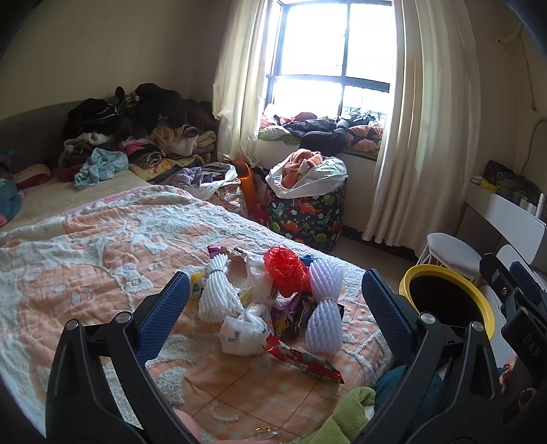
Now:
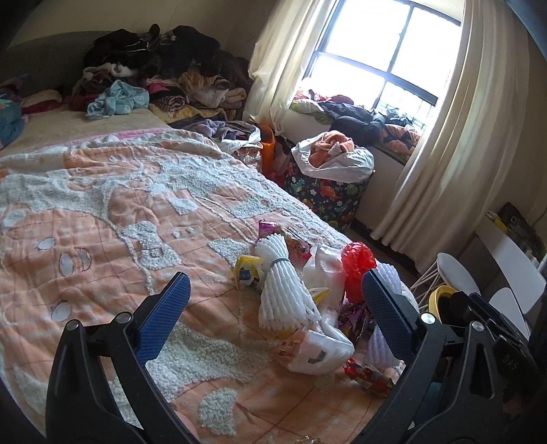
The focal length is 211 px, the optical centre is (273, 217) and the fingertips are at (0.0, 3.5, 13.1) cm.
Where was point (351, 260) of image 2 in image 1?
[268, 261]
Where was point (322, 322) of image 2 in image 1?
[245, 312]
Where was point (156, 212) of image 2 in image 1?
[136, 255]
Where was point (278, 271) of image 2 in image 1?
[210, 278]
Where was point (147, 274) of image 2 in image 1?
[129, 296]
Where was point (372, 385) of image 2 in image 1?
[307, 367]
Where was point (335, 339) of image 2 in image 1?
[249, 322]
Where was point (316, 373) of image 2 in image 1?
[244, 353]
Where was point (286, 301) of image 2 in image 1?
[213, 298]
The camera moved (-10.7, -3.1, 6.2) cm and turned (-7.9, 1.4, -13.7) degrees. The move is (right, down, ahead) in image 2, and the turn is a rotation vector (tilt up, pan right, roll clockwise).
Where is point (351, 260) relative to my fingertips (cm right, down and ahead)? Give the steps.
In image 1: (268, 261)
Lens distortion: small
Corrected for the turn = (268, 261) rotated by (7.9, -1.4, 13.7) degrees = (256, 229)
Disparity in x = 256 - 351 = -95 px
Pixels from centre = 256 - 273 = -17 px
Depth = (focal length * move right - pixels from centre * move ahead) / disparity = (211 * (-10.7) - (-17) * 6.2) / (-95) = (-2257.7 - (-105.4)) / (-95) = -2152.3 / (-95) = 22.7 cm
Right of the camera ~ 9.0 cm
Down from the camera ~ 4.9 cm
From the fingertips = (right, down, depth) - fingertips = (9.0, 4.9, 22.7) - (0.0, 3.5, 13.1) = (9.0, 1.4, 9.6) cm
Between the fingers? no
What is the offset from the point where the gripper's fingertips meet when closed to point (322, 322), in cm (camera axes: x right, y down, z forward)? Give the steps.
In image 1: (245, 312)
Lens distortion: too large to triangulate
Depth ~ 17.8 cm
Right of the camera ~ 4.7 cm
Down from the camera ~ 9.9 cm
From the fingertips = (right, down, depth) - fingertips = (4.7, 9.9, 17.8) - (0.0, 3.5, 13.1) = (4.7, 6.4, 4.7) cm
Between the fingers? no
